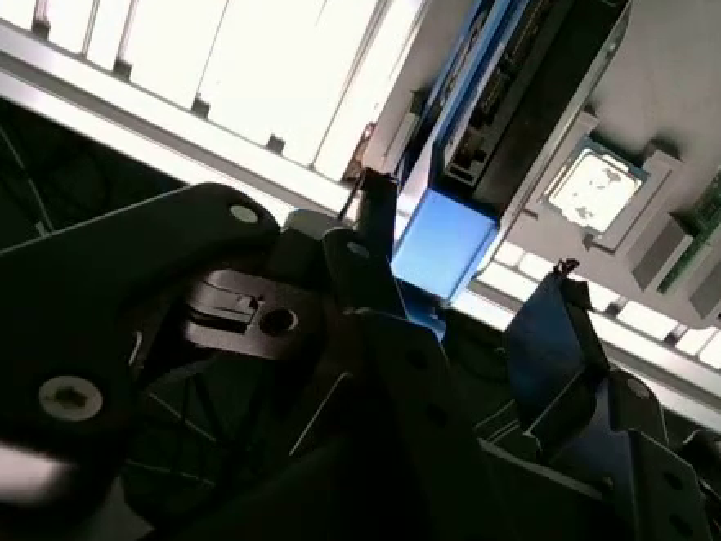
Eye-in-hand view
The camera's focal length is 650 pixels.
The surface at (427,316): less than 38 centimetres from camera? Answer yes or no.
yes
The surface at (599,121): less than 20 centimetres from camera? Answer yes or no.
no
The surface at (599,394): less than 7 centimetres from camera? Answer yes or no.
no
The surface at (293,340): less than 7 centimetres from camera? Answer yes or no.
no
The surface at (523,298): less than 20 centimetres from camera? Answer yes or no.
no
The surface at (103,224): less than 20 centimetres from camera? Answer yes or no.
yes
What is the depth value of the surface at (146,244), in cm?
9.1 centimetres
